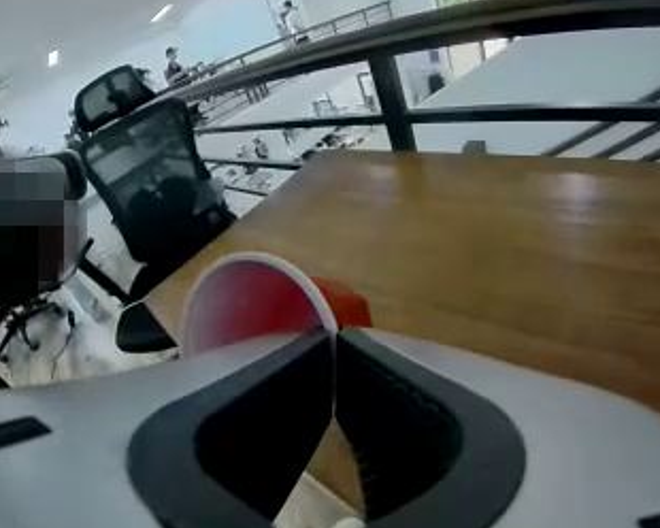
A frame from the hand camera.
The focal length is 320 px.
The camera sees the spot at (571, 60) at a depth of 1.37 m.
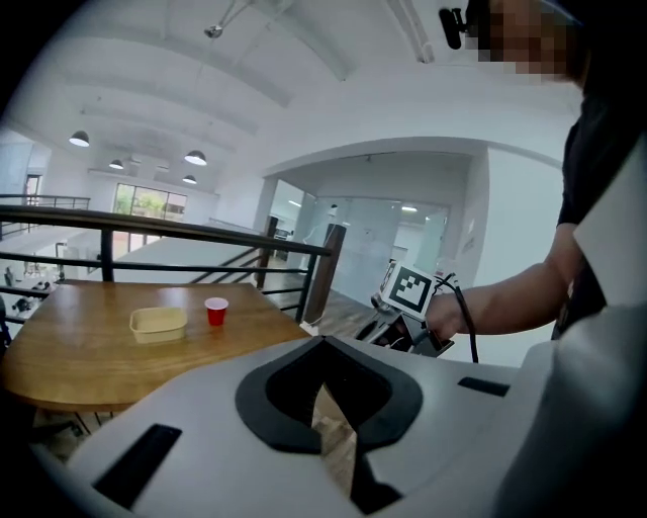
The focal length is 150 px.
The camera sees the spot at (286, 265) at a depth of 4.33 m.
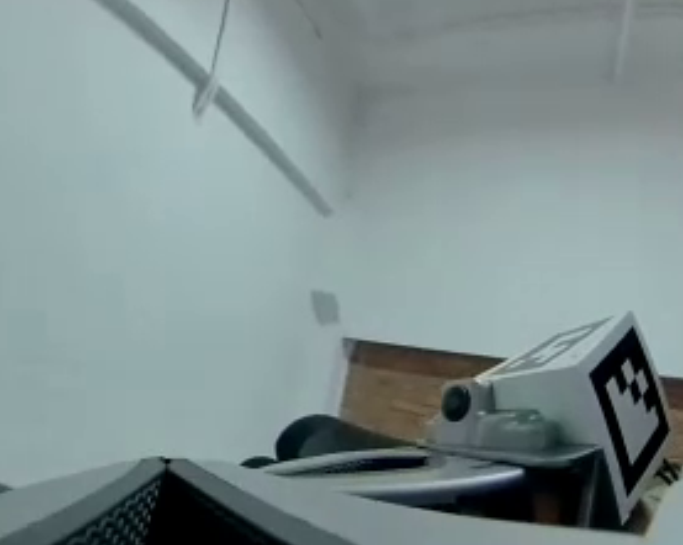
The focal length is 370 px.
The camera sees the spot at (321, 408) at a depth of 2.31 m.
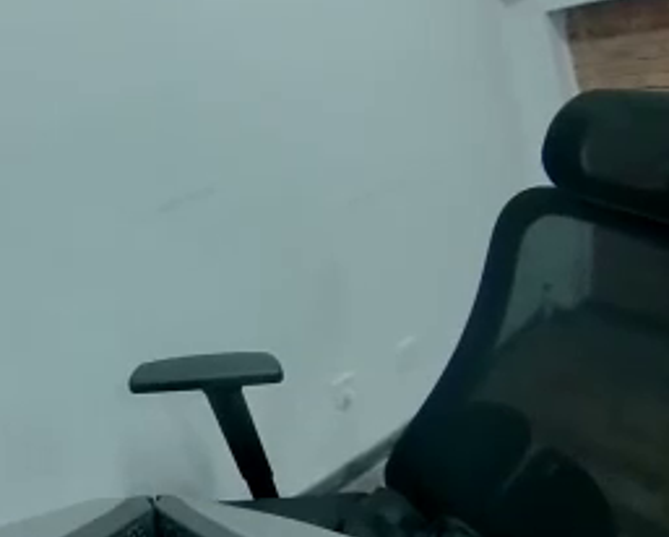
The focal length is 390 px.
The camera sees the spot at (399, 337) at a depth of 1.37 m.
